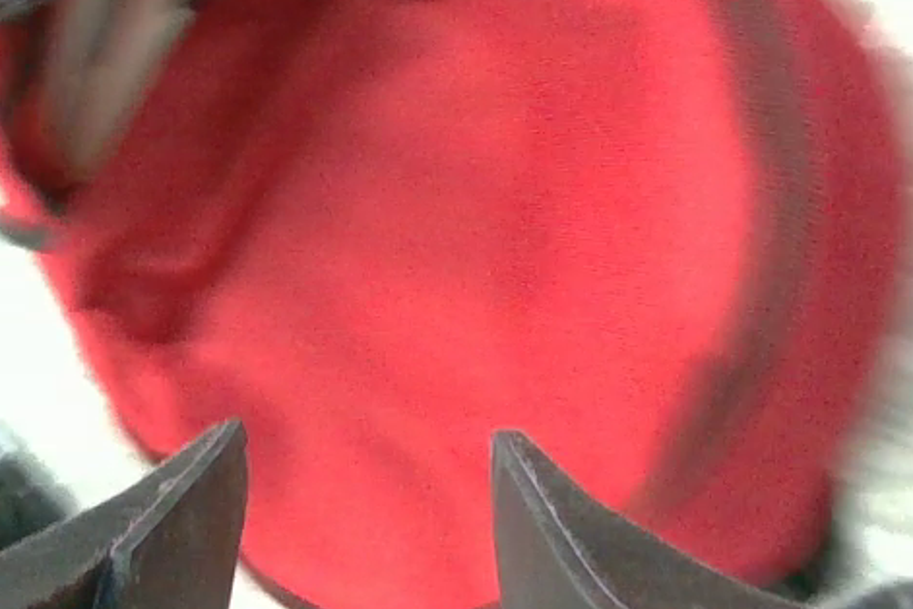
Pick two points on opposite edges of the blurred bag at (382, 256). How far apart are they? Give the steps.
True span ≈ 28.7 cm
Opposite edges: (39, 256), (908, 256)
Span in the image = 908 - 39 = 869 px
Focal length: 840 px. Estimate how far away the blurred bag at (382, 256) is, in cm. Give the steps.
Depth = focal length × true span / span in the image = 840 × 28.7 / 869 = 27.7 cm
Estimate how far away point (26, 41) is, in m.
0.267
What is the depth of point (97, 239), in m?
0.313
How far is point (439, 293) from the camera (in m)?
0.287
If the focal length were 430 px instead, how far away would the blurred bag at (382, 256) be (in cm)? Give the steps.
Depth = focal length × true span / span in the image = 430 × 28.7 / 869 = 14.2 cm
